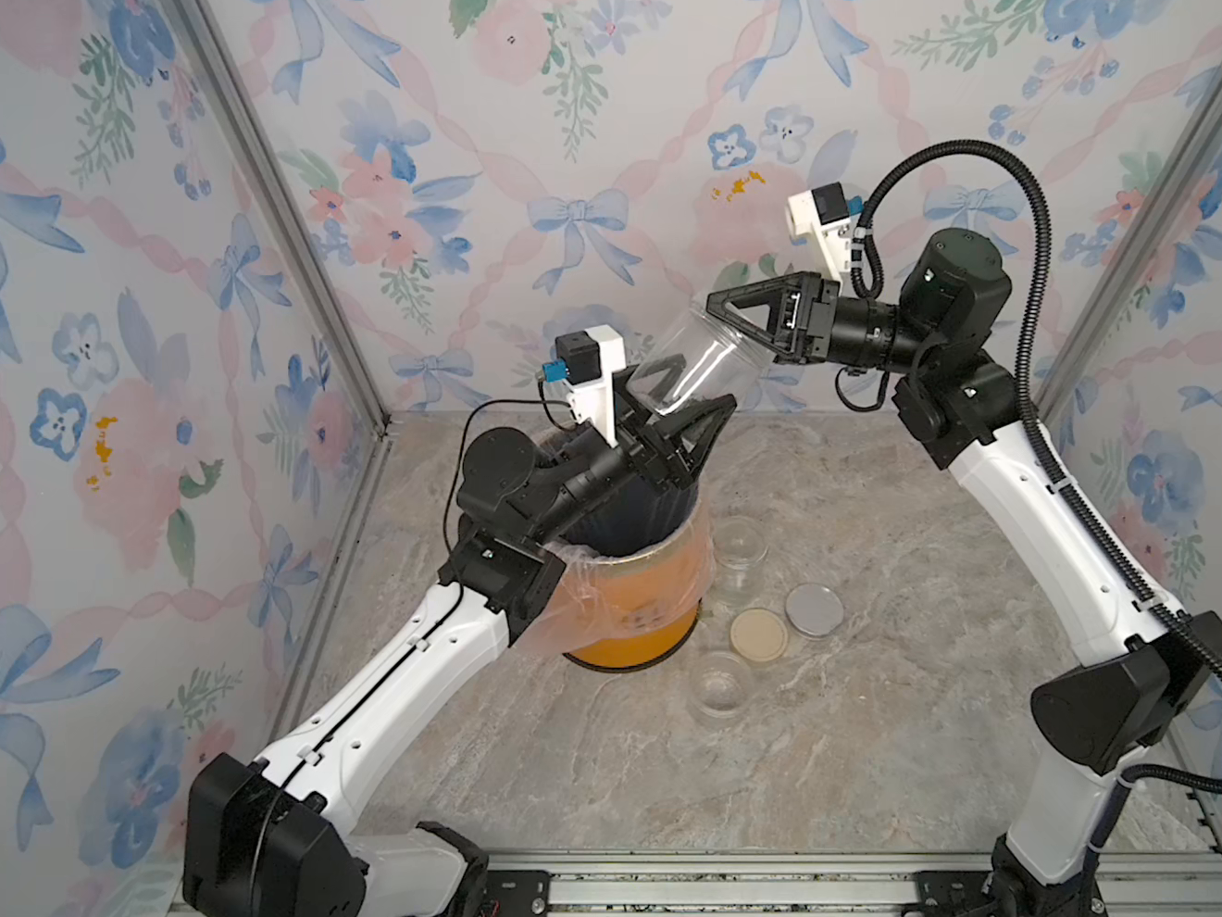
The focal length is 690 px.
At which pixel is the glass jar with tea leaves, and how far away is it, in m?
(739, 543), 0.937 m
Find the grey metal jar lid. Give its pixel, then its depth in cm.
(810, 609), 99.2 cm
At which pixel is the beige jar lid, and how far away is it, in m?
(756, 634), 0.958 m
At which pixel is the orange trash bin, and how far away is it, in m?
(645, 611), 0.822 m
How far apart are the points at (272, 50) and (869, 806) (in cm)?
114.2
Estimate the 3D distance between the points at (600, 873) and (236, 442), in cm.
68.5
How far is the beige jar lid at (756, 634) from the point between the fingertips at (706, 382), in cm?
46.5
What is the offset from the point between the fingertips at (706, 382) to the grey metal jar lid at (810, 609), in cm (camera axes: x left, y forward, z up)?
-16.9, 38.2, -26.8
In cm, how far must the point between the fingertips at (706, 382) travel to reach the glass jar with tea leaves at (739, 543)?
37.2
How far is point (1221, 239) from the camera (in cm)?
86.6
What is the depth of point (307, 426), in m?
1.063
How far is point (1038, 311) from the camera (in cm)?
50.8
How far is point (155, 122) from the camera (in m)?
0.740
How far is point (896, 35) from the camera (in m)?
0.820
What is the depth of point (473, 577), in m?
0.547
